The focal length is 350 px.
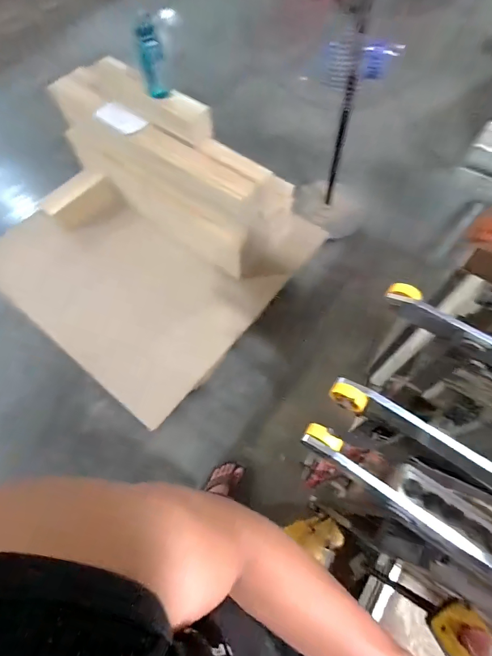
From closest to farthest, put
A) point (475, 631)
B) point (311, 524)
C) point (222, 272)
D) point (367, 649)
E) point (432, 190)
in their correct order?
point (367, 649) → point (475, 631) → point (311, 524) → point (222, 272) → point (432, 190)

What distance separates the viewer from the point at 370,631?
31.5 centimetres

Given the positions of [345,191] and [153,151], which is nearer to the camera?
[153,151]

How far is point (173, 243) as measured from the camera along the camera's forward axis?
4.990ft

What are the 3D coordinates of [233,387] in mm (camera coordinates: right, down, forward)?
(-54, 253, 1490)

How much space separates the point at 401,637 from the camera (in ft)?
3.06

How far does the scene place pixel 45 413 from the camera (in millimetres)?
1542

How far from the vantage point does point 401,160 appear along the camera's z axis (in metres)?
1.73

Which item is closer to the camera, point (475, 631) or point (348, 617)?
point (348, 617)

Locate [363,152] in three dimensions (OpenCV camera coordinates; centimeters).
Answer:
(57.4, -85.6, 172.1)

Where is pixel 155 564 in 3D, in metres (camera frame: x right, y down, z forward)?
(-0.045, 0.117, 0.174)

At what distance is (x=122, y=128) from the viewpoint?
4.637ft

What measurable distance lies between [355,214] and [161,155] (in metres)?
1.05

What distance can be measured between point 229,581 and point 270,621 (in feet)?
0.29

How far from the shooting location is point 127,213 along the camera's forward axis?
6.026 ft

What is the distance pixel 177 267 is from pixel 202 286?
0.452ft

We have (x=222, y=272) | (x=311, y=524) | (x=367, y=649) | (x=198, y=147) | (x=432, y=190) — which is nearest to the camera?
(x=367, y=649)

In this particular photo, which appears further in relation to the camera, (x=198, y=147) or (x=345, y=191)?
(x=345, y=191)

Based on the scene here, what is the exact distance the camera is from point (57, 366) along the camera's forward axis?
154.2 centimetres

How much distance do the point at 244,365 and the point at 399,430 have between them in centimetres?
69.8

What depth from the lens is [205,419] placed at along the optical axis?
1.48 m

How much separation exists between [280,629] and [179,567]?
180 mm

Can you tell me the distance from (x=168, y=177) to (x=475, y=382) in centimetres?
132.4
